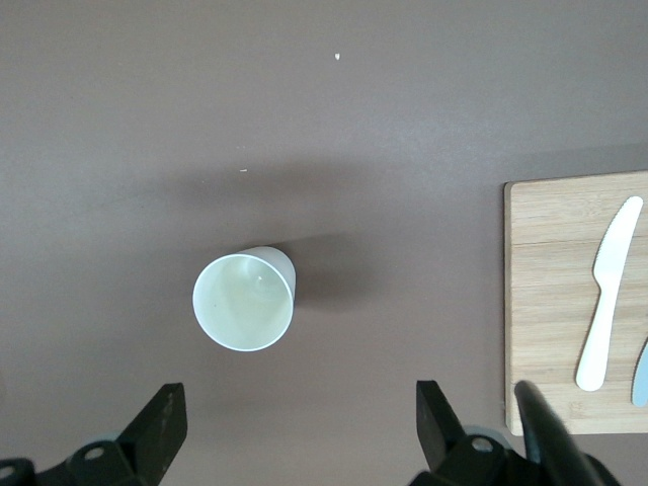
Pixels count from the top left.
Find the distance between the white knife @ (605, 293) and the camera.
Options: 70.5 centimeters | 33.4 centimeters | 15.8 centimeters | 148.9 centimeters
33.4 centimeters

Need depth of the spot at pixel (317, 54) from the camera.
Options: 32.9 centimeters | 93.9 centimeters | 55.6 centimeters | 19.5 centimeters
32.9 centimeters

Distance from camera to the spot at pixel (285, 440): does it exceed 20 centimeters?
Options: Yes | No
Yes

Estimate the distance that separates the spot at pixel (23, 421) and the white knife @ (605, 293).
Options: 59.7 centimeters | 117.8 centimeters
59.7 centimeters

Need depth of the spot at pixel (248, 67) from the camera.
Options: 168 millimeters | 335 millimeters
335 millimeters

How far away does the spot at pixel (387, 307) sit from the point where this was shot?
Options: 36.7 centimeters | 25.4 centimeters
36.7 centimeters

